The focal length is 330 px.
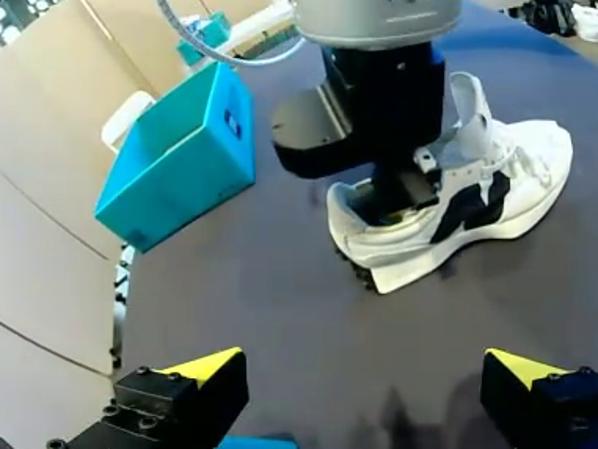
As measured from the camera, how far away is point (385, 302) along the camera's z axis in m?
0.333

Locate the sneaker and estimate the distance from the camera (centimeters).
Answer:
[503,178], 26.5 centimeters

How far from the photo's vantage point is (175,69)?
98.05 inches

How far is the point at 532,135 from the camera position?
267 mm

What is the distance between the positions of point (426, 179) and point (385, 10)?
121 millimetres

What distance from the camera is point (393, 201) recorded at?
27.9cm

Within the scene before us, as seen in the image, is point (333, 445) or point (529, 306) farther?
point (333, 445)

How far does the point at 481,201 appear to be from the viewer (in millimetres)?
270

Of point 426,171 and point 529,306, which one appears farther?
point 529,306

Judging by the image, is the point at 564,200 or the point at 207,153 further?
the point at 207,153

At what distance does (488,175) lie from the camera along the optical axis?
0.257 metres

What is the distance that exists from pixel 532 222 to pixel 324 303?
246 mm

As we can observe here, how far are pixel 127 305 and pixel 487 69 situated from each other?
0.793 m

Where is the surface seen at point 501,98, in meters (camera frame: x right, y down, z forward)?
(0.299, -0.198, 0.411)

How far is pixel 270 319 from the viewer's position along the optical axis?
39.4 centimetres

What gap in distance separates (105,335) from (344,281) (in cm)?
194.2

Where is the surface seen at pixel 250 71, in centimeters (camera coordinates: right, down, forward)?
(-16.9, -47.2, 95.6)

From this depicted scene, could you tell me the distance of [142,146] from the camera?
78.9cm
